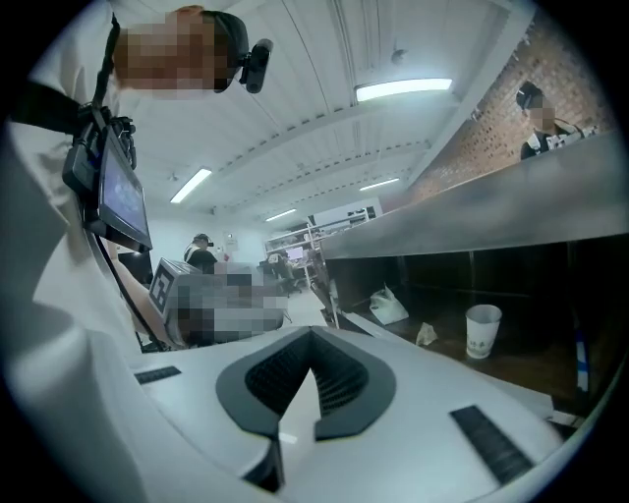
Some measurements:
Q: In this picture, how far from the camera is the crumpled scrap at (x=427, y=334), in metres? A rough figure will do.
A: Approx. 0.28 metres
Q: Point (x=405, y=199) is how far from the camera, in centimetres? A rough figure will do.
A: Approx. 393 centimetres
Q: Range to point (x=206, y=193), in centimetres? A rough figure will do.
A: Approx. 262 centimetres
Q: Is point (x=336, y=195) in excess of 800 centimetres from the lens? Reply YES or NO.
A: NO
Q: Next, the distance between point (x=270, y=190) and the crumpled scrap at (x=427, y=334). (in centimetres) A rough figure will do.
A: Approx. 385 centimetres
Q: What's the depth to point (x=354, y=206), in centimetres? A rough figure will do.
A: Approx. 403 centimetres
